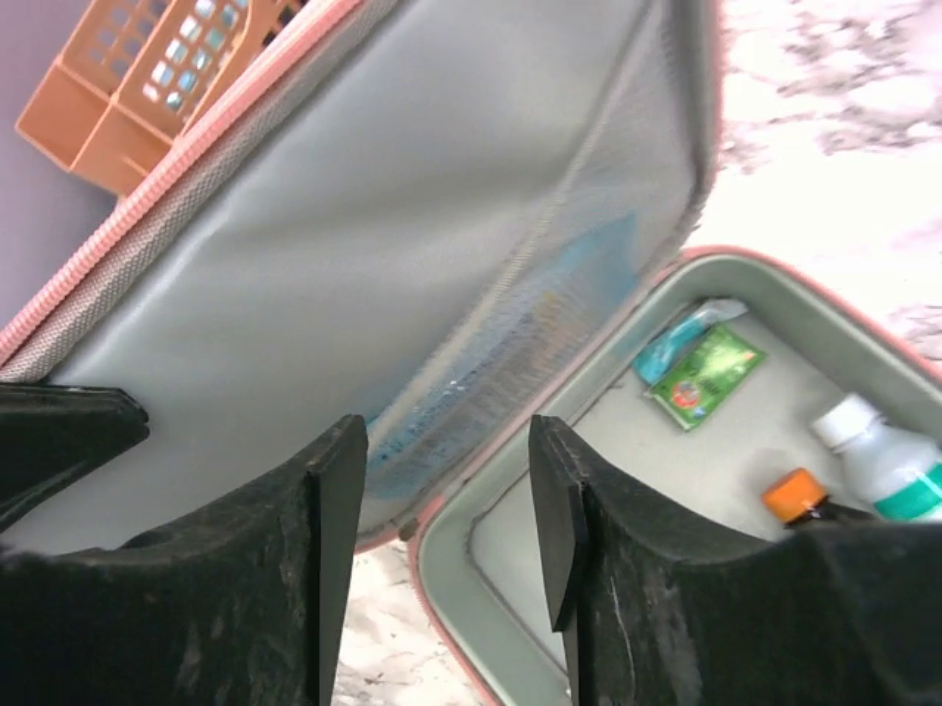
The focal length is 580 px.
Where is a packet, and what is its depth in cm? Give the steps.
Location: (721, 361)
Edges: (669, 412), (743, 338)
Apparent size = √((743 - 669)² + (412 - 338)²) = 105 px
Physical size ≈ 6.0 cm
Distance from the camera = focal length × physical size / apparent size = 580 × 6.0 / 105 = 33.1 cm
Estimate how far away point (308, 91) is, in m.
0.109
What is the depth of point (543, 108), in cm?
14.7
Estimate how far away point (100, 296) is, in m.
0.113
